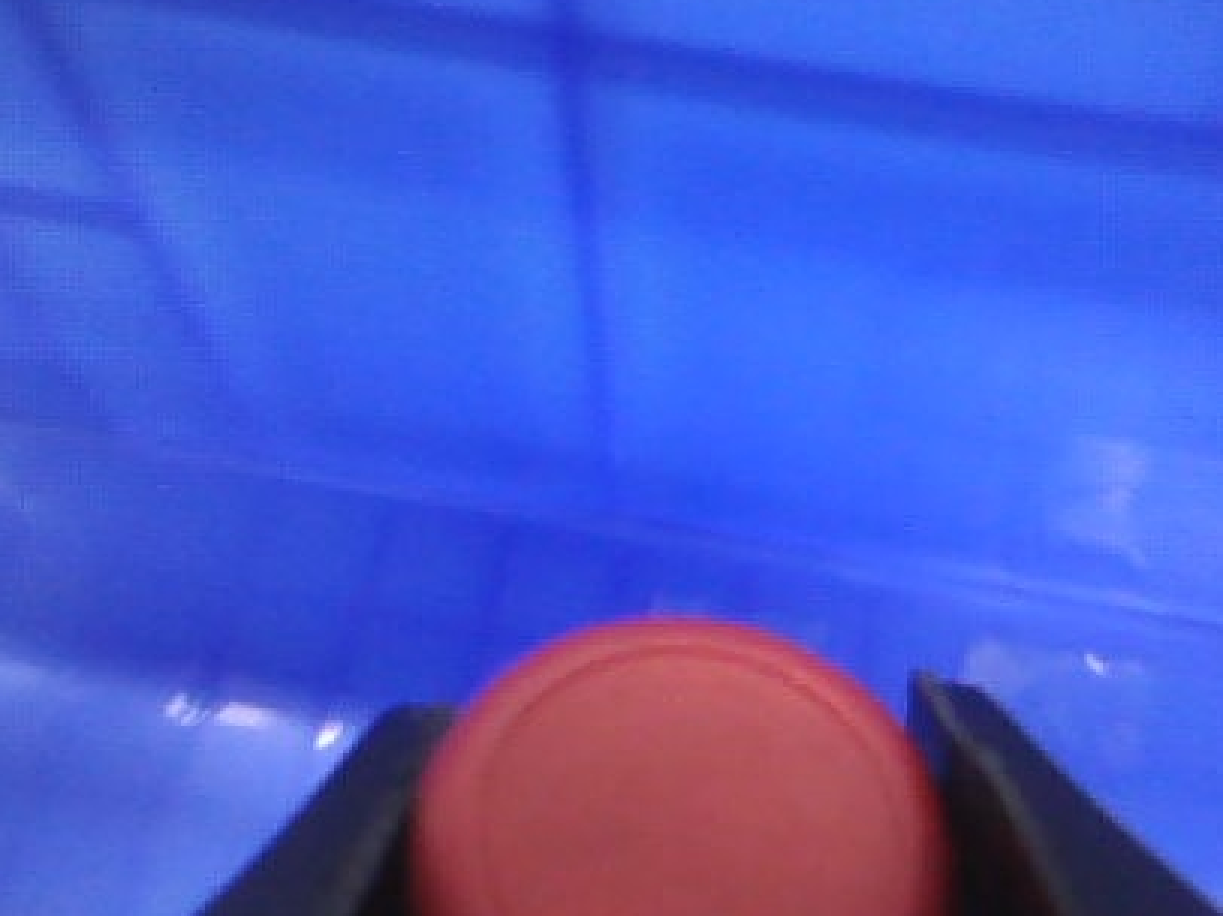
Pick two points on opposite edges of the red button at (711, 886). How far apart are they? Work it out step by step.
Physical span ≈ 3.4 cm
Opposite edges: (414, 869), (947, 901)
Span in the image = √((947 - 414)² + (901 - 869)²) = 534 px
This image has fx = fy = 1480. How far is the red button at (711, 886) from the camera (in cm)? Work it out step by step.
Distance from the camera = focal length × physical span / span in the image = 1480 × 3.4 / 534 = 9.4 cm
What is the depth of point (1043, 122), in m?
0.16
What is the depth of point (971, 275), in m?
0.18
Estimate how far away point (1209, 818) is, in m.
0.25
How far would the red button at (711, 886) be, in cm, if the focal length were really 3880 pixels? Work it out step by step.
Distance from the camera = focal length × physical span / span in the image = 3880 × 3.4 / 534 = 24.7 cm
